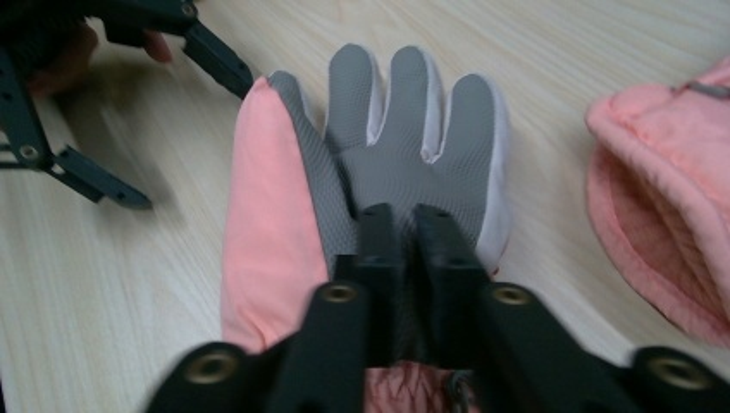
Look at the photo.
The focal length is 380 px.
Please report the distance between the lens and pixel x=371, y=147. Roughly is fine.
0.14 metres
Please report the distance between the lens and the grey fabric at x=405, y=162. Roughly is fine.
0.13 metres
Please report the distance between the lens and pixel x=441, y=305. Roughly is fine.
0.07 metres
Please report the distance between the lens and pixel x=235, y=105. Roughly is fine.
0.22 metres
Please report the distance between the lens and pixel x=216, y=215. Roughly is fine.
0.18 metres
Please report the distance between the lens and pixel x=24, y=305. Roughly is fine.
0.17 metres
